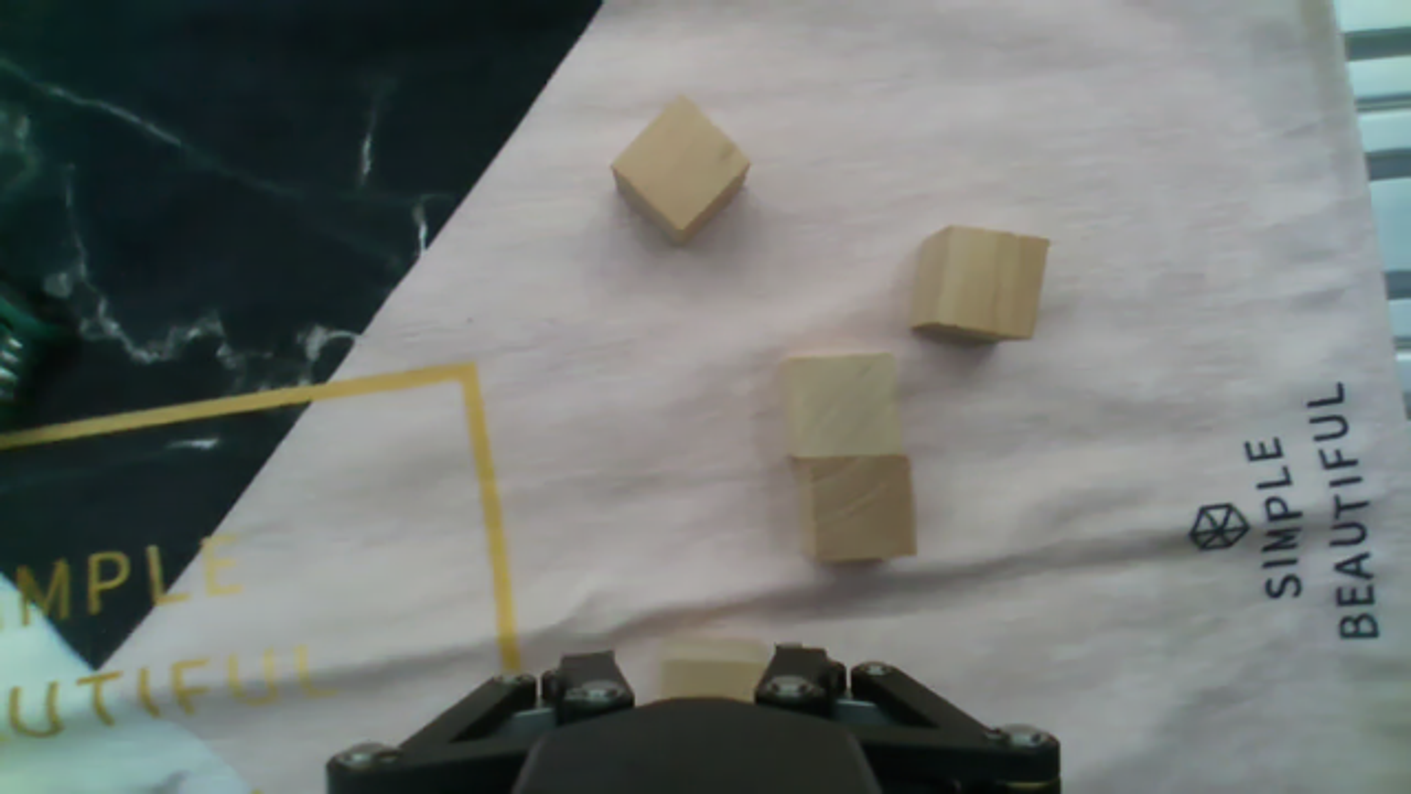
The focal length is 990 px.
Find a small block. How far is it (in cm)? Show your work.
Location: (854, 488)
Edges: (803, 512), (913, 505)
Size in pixels = √((913 − 803)² + (512 − 505)²) = 110 px
True size ≈ 3.2 cm
Distance from the camera = focal length × true size ÷ size in pixels = 990 × 3.2 ÷ 110 = 28.8 cm
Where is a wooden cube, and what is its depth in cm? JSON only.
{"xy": [713, 669], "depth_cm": 29.5}
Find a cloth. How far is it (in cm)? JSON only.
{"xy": [1105, 124], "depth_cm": 32.3}
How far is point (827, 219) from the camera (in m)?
0.321
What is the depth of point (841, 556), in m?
0.291
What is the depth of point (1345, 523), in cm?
31.8
